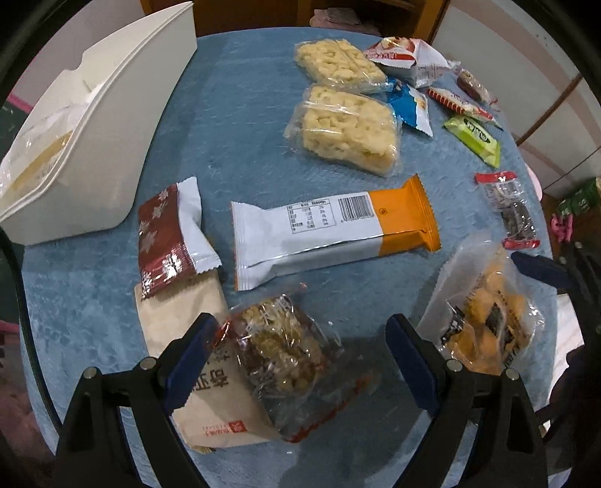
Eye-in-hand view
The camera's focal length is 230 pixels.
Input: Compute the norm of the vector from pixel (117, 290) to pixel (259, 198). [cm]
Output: 12.2 cm
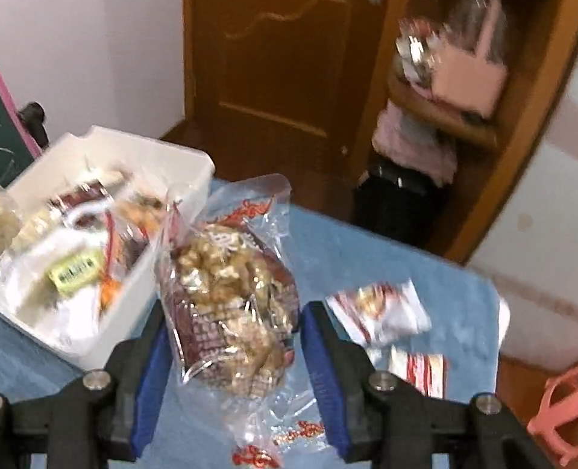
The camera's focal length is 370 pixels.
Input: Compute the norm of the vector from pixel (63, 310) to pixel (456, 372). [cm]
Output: 46.6 cm
